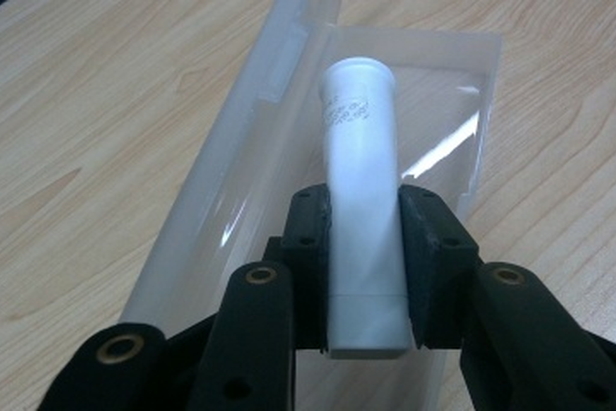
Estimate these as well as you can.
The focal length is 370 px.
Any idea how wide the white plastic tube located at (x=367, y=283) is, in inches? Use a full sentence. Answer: The true width of the white plastic tube located at (x=367, y=283) is 0.7 inches.
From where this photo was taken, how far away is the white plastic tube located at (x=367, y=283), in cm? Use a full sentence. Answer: The distance from the camera to the white plastic tube located at (x=367, y=283) is 8.9 centimetres.
